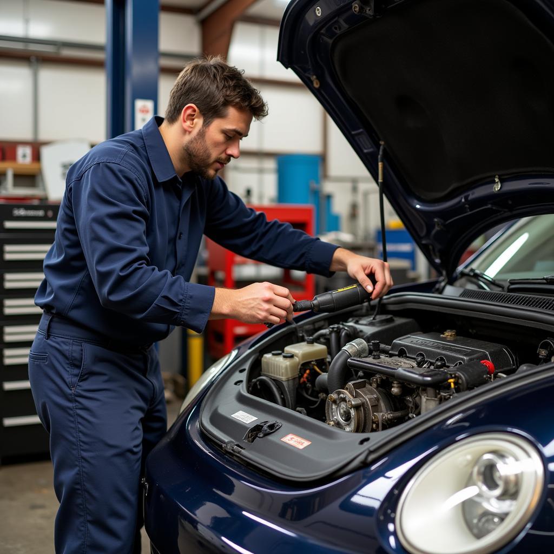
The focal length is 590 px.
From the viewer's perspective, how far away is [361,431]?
129cm

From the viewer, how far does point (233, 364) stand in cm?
168

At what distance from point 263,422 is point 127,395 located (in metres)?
0.43

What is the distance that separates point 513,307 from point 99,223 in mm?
1024

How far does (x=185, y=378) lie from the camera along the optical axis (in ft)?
14.4

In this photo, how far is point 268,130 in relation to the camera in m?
9.29

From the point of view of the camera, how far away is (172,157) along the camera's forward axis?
1627 mm

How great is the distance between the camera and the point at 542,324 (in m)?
1.36

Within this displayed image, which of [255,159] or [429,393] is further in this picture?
[255,159]

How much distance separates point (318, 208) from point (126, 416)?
6.41 meters

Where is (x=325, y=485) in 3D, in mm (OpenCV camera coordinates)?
(87, 373, 1047)

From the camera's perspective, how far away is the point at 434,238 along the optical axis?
6.42 ft

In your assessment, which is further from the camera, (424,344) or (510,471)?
(424,344)

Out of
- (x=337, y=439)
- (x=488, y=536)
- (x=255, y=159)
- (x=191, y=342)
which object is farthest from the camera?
(x=255, y=159)

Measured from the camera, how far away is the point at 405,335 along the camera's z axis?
170cm

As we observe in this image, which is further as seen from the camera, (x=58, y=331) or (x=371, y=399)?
(x=58, y=331)

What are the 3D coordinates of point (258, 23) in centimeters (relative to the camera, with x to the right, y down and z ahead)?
(-28, -391, 905)

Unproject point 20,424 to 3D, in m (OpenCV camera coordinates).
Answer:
(-1.34, 0.77, 3.07)

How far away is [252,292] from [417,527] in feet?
2.19

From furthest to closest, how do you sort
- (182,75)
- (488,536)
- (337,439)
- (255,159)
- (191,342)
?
(255,159)
(191,342)
(182,75)
(337,439)
(488,536)

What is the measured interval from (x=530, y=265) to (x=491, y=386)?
103 cm

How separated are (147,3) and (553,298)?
2421 millimetres

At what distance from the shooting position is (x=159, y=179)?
5.14 feet
